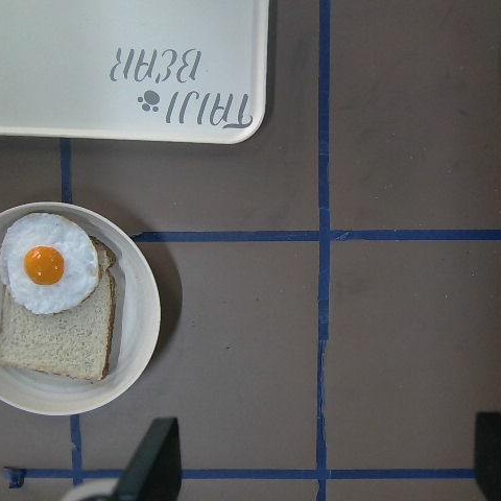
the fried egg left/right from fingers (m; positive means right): -0.23
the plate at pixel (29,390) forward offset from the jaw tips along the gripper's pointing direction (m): 0.29
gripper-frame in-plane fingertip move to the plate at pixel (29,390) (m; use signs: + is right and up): -0.26, -0.11
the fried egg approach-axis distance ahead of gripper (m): 0.28
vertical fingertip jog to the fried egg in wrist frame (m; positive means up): +0.02
